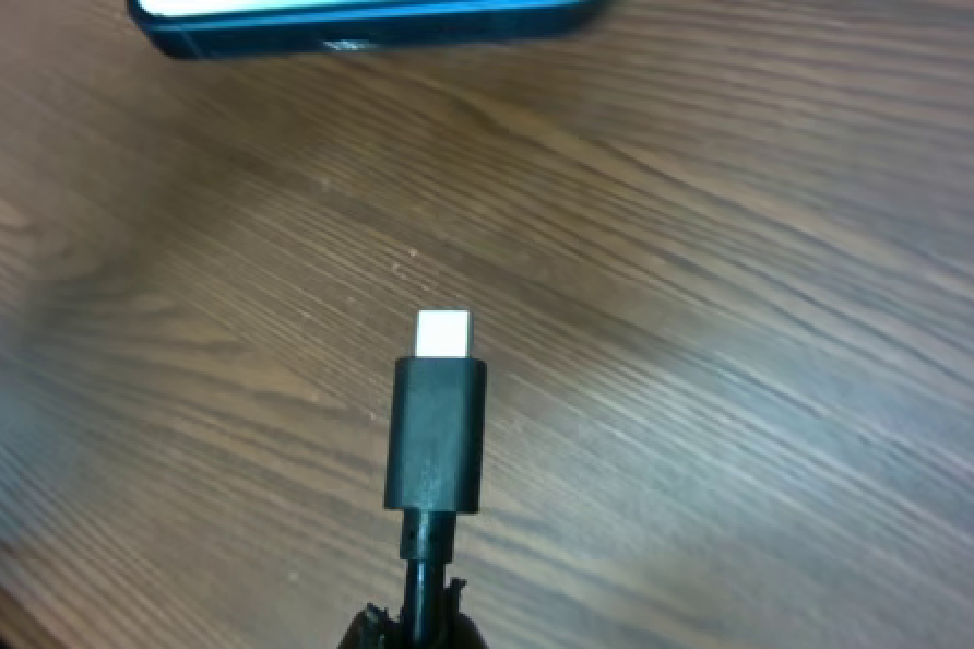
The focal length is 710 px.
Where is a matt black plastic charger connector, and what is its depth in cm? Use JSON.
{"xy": [442, 379], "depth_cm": 9.2}
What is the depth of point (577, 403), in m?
0.301
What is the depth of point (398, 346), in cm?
33.5
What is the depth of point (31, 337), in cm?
41.6
